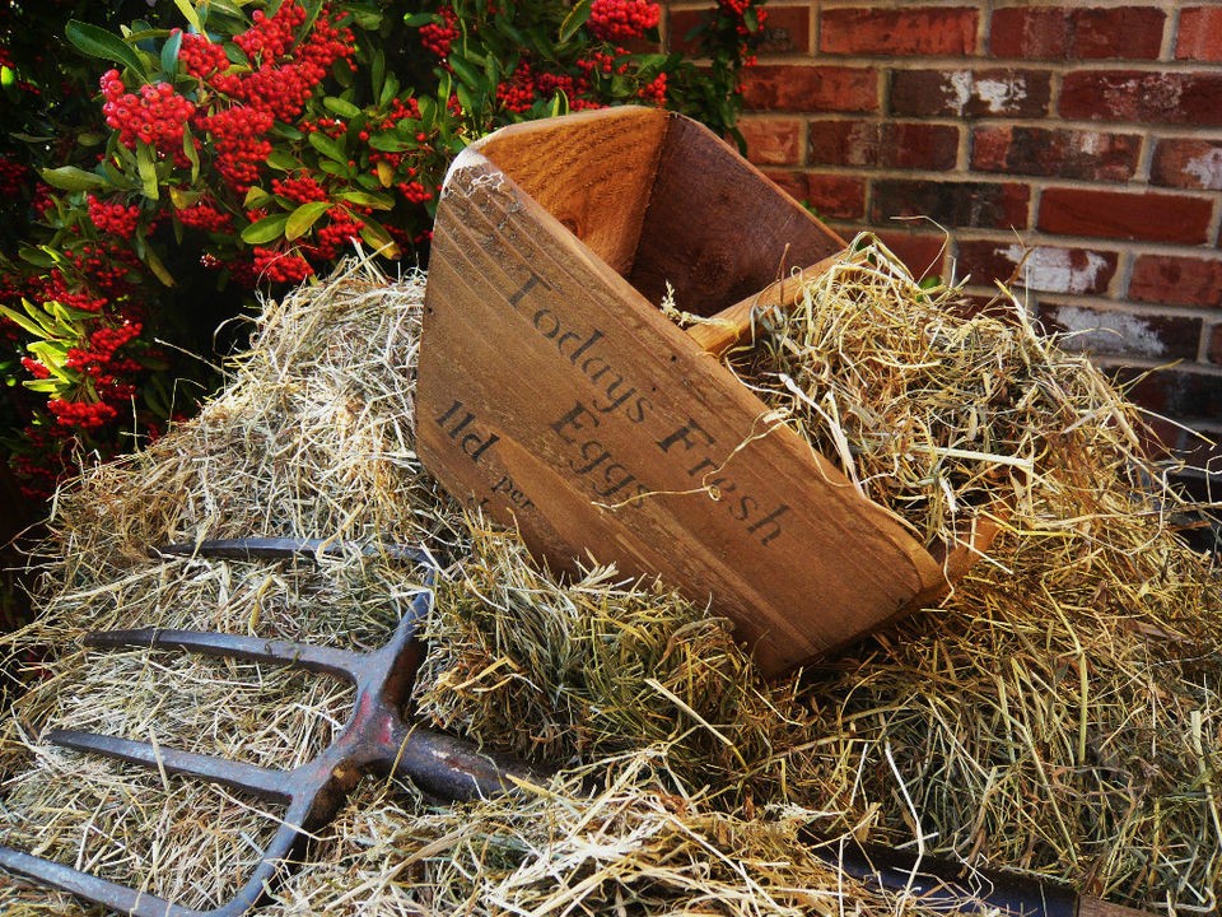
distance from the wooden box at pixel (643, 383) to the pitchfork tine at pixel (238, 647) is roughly 334mm
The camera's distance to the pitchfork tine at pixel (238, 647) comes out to 932mm.
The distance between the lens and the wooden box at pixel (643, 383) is 824mm.
